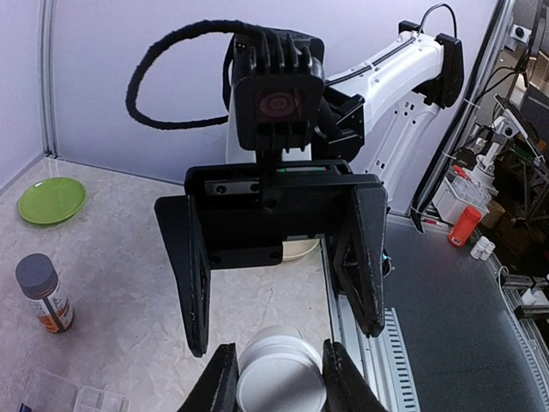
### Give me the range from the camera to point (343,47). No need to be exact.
55cm

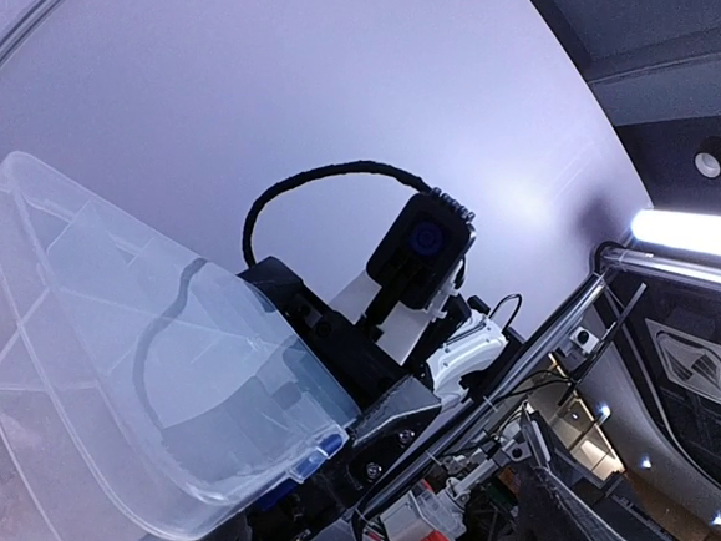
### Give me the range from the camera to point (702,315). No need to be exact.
287cm

